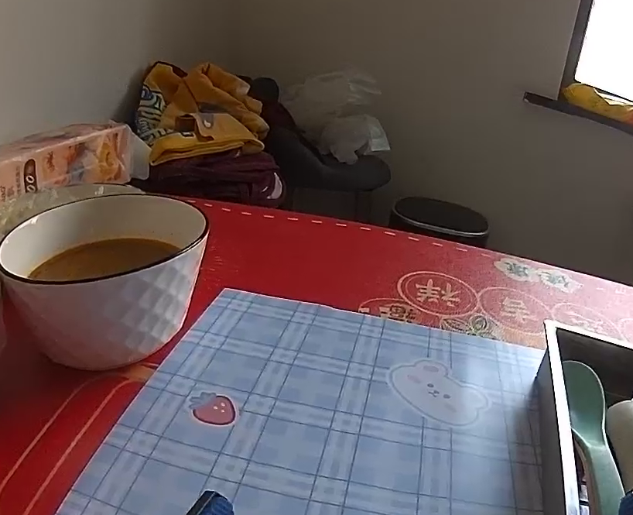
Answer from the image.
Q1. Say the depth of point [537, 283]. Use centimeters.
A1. ~45.9 cm

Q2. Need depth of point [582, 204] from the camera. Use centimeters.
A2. ~112.1 cm

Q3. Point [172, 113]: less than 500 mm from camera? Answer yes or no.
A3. no

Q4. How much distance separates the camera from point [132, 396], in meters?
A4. ~0.258 m

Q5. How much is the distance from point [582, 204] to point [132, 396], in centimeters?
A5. ~120.0 cm

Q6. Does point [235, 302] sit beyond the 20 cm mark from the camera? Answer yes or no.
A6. yes

